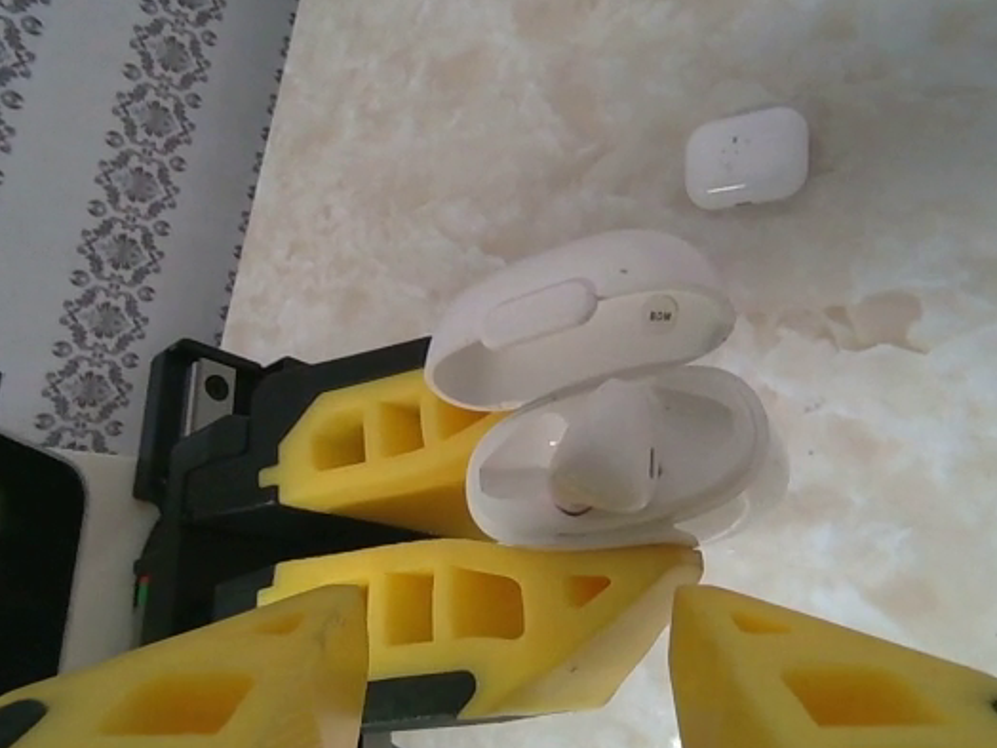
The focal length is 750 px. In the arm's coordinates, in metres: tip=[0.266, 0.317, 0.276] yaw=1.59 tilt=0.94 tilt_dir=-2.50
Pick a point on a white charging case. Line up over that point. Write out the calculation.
White charging case: pixel (625, 444)
Going straight down, the gripper lands at: (608, 609)
Offset right in the picture ≈ 0.009 m
Offset up in the picture ≈ 0.023 m
Picture right, in the arm's axes = (cos(yaw), sin(yaw)) = (cos(1.59), sin(1.59)) = (-0.019, 1.000)
Picture up, in the arm's axes = (-sin(yaw), cos(yaw)) = (-1.000, -0.019)
Move = offset right × picture right + offset up × picture up = 0.009 × (-0.019, 1.000) + 0.023 × (-1.000, -0.019) = (-0.023, 0.009) m
Target = tip + move = (0.266, 0.317) + (-0.023, 0.009) = (0.243, 0.326) m
Distance to move = √((-0.023)² + 0.009²) = 0.025 m
Lined up before the move (within 0.02 m)? 0.025 ≥ 0.02, so no
